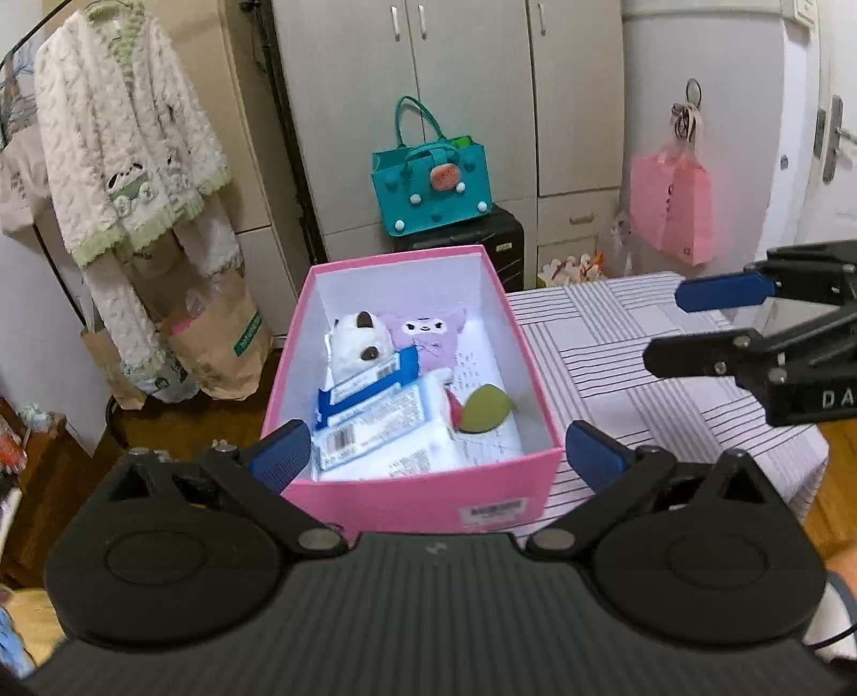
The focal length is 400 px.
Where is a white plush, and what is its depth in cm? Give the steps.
Pixel: (356, 343)
Edge pixels: (329, 356), (386, 327)
Size in pixels = sqrt((386 - 329)^2 + (356 - 327)^2) = 64 px
Physical size ≈ 7.0 cm
Depth = focal length * physical size / size in pixels = 400 * 7.0 / 64 = 43.8 cm
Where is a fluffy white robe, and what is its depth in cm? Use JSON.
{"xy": [123, 145], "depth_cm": 63.5}
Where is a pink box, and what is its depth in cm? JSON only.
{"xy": [429, 498], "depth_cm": 25.2}
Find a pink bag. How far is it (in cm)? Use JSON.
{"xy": [673, 209], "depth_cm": 94.7}
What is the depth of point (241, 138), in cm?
104.2
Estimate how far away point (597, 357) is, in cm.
45.5
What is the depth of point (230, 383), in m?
1.12
